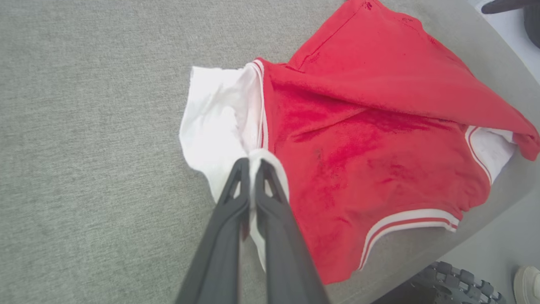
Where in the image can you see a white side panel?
(215,118)

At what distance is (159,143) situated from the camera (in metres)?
0.180

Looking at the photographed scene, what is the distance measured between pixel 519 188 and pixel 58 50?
0.518 metres

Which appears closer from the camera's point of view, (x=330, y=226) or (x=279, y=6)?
(x=330, y=226)

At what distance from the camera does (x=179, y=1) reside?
0.239 meters

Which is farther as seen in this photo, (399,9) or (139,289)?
(399,9)

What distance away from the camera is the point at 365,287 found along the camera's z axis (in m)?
0.213

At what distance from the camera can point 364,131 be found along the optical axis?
0.242 m

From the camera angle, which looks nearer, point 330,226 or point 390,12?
point 330,226

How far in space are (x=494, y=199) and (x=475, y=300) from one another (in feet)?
0.972

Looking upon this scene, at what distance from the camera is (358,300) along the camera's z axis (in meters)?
0.208

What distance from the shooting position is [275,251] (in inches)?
2.59

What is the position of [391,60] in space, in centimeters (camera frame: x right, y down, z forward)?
(14.7, -11.0, 29.5)

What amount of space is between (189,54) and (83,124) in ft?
0.336

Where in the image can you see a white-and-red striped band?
(412,223)

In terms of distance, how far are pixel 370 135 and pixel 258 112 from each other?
0.409 ft

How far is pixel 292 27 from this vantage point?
0.270 m

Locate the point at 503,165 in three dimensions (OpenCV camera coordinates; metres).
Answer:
(0.293, 0.017, 0.303)

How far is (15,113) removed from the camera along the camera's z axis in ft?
0.515
